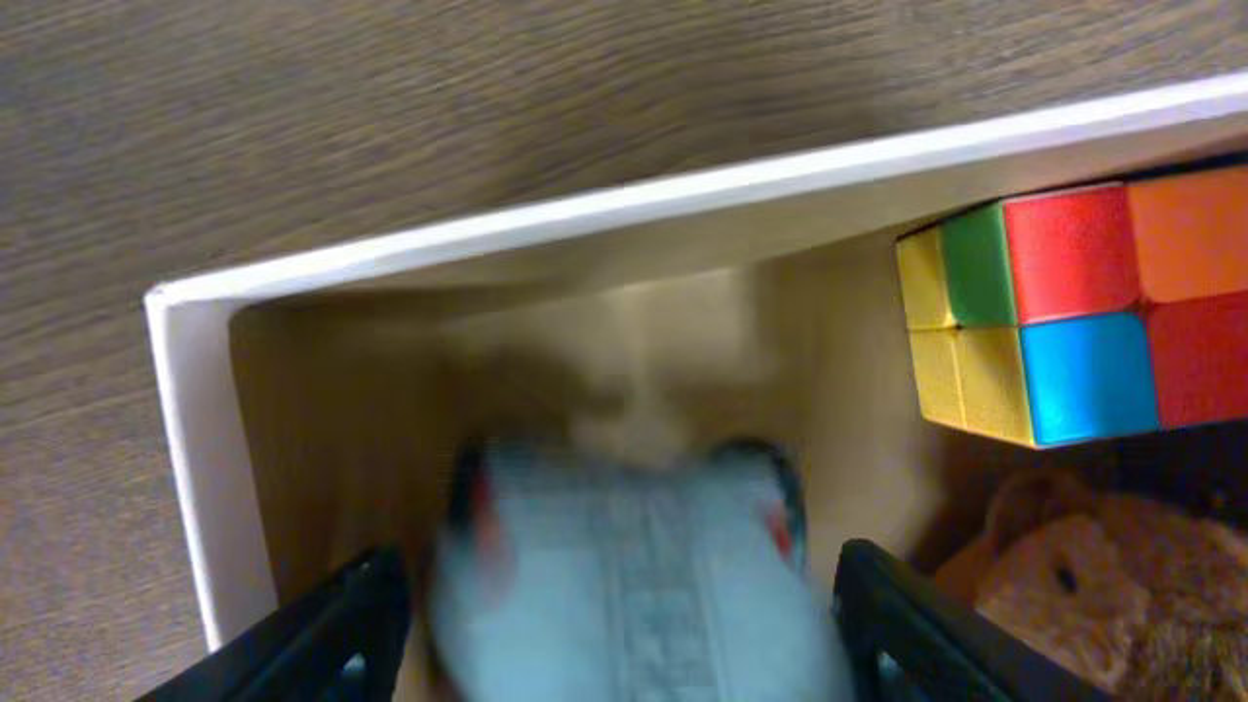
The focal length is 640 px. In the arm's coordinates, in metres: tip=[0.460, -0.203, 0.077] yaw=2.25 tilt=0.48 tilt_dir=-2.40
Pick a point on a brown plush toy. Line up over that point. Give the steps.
Brown plush toy: pixel (1106, 576)
Spot straight below the gripper: (631, 481)
Gap right in the picture ≈ 0.076 m
Gap up in the picture ≈ -0.001 m
Picture right, in the arm's axes = (cos(yaw), sin(yaw)) = (cos(2.25), sin(2.25)) = (-0.628, 0.778)
Picture up, in the arm's axes = (-sin(yaw), cos(yaw)) = (-0.778, -0.628)
Move = gap right · picture right + gap up · picture up = 0.076 · (-0.628, 0.778) + (-0.001) · (-0.778, -0.628) = (-0.047, 0.060) m
Target = tip + move = (0.460, -0.203) + (-0.047, 0.060) = (0.413, -0.143) m
Length of the move = √((-0.047)² + 0.060²) = 0.076 m
Lined up to begin with (within 0.02 m)? 0.076 ≥ 0.02, so no
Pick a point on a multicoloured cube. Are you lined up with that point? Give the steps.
Multicoloured cube: pixel (1077, 285)
Spot straight below the gripper: (631, 481)
Gap right in the picture ≈ 0.086 m
Gap up in the picture ≈ 0.048 m
Picture right, in the arm's axes = (cos(yaw), sin(yaw)) = (cos(2.25), sin(2.25)) = (-0.628, 0.778)
Picture up, in the arm's axes = (-sin(yaw), cos(yaw)) = (-0.778, -0.628)
Move = gap right · picture right + gap up · picture up = 0.086 · (-0.628, 0.778) + 0.048 · (-0.778, -0.628) = (-0.091, 0.037) m
Target = tip + move = (0.460, -0.203) + (-0.091, 0.037) = (0.369, -0.166) m
Length of the move = √((-0.091)² + 0.037²) = 0.098 m
Lined up (within 0.02 m)? 0.098 ≥ 0.02, so no
